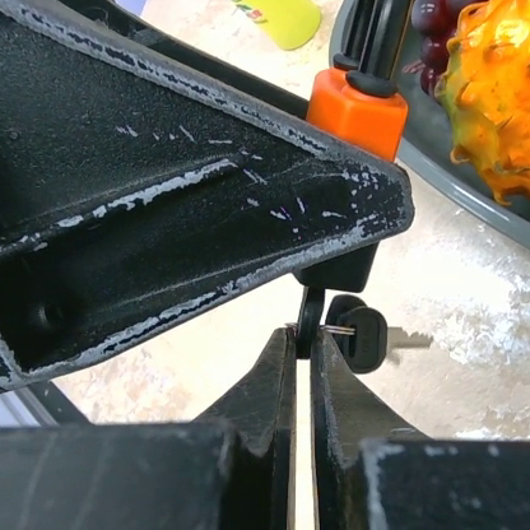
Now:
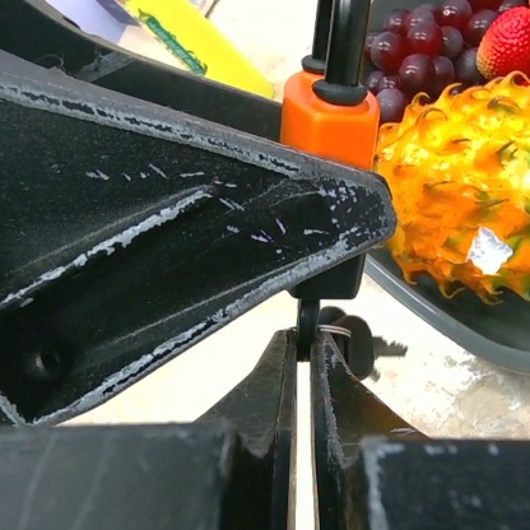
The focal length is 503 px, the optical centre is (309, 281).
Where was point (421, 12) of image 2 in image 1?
out of view
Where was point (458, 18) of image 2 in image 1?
out of view
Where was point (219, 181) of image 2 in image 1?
moved
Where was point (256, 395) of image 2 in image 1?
on the gripper
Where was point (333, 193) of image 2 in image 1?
moved
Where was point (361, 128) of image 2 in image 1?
moved
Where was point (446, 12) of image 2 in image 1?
out of view
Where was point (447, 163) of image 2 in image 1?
out of view
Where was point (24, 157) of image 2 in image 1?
moved
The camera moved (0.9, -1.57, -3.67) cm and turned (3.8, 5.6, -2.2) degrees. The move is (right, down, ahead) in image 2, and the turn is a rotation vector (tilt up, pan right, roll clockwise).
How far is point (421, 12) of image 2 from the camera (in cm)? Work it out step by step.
Match in image 1: out of view, so can't triangulate
Depth by eye ≈ 29.6 cm
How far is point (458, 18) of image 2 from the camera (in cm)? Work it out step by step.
Match in image 1: out of view, so can't triangulate
Depth by eye ≈ 29.3 cm
